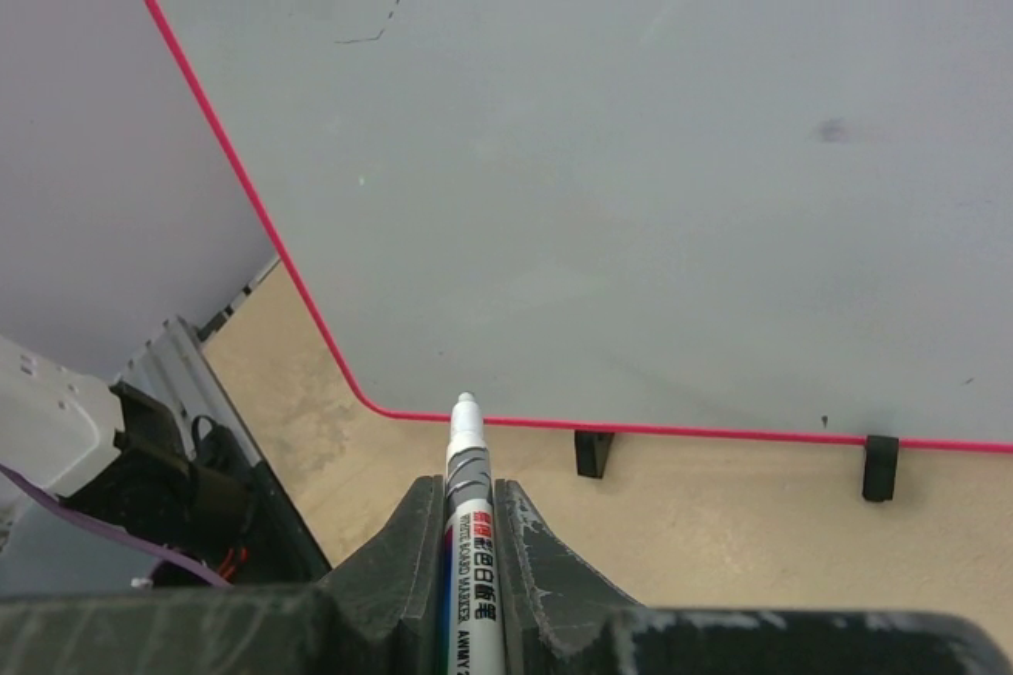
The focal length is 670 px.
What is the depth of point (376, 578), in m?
0.087
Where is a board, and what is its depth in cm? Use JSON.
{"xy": [644, 215], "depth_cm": 28.0}
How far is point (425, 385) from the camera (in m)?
0.405
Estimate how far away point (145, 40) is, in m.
0.583
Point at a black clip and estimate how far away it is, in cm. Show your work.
Position in the image: (880, 447)
Endpoints: (875, 501), (883, 436)
Size in pixels = sqrt((883 - 875)^2 + (501 - 436)^2) = 65 px
Actual size: about 3.2 cm
Distance from the camera = focal length * actual size / size in pixels = 670 * 3.2 / 65 = 33.0 cm
